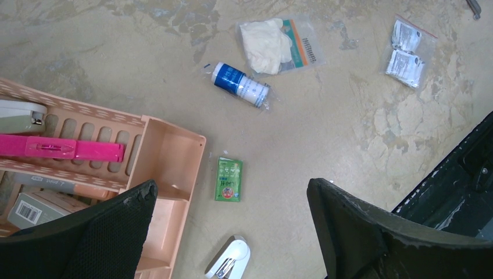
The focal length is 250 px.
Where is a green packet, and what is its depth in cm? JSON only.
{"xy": [228, 179], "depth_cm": 33.8}
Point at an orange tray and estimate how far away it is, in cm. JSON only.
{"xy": [165, 148], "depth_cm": 34.6}
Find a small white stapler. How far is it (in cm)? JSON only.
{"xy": [227, 267], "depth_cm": 31.7}
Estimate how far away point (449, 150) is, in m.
0.412
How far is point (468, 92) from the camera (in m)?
0.431
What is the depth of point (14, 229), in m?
0.294
